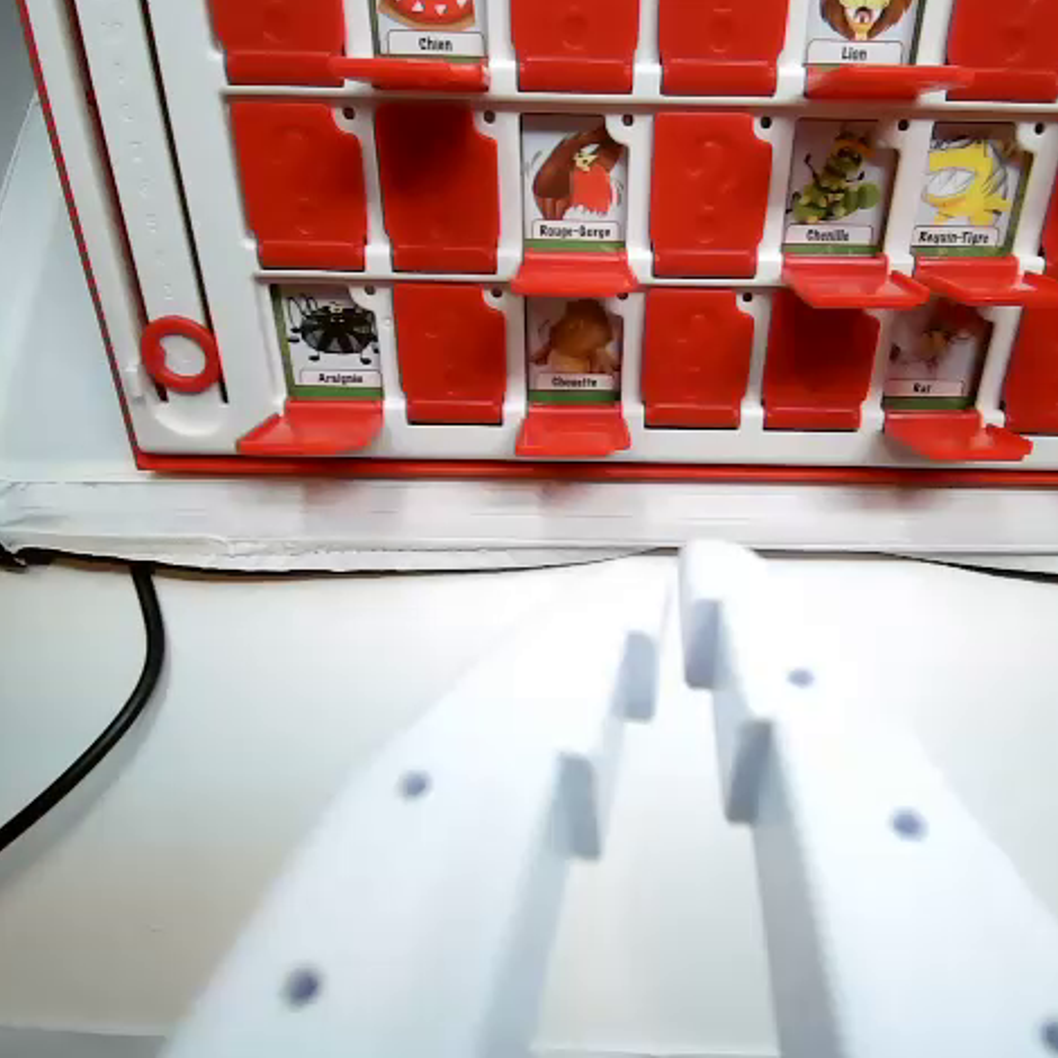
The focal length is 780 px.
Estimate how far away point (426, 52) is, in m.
0.175
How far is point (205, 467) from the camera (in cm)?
21.7
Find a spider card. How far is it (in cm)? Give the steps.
Pixel: (325, 327)
Edges: (326, 287), (326, 397)
Apparent size = 397 - 287 = 110 px
True size ≈ 2.9 cm
Depth = focal length · true size / apparent size = 780 · 2.9 / 110 = 20.6 cm
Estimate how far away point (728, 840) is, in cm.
20.2
